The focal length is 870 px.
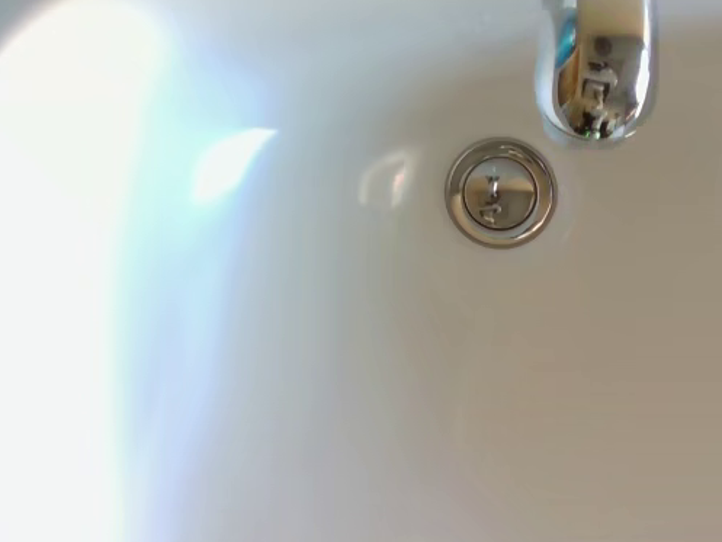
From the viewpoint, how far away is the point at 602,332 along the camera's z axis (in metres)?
0.42

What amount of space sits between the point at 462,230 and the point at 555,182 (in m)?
0.05

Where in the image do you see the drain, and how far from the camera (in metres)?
(500, 191), 0.422 metres

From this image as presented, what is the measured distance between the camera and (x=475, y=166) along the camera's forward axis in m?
0.42

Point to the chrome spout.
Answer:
(594,47)

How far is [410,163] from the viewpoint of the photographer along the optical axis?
0.42m

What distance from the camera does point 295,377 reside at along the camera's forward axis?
418mm

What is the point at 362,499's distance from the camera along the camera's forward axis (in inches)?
16.29

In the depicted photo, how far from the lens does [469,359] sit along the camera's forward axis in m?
0.42

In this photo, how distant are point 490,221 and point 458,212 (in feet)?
0.05

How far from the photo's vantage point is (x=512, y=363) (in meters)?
0.42

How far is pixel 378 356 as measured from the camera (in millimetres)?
419

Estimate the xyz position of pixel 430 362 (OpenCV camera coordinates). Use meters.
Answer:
(0.034, 0.044, 0.419)

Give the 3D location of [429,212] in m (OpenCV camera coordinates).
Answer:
(0.033, -0.028, 0.422)

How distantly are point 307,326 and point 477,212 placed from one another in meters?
0.10

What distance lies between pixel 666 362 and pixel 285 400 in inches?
7.19
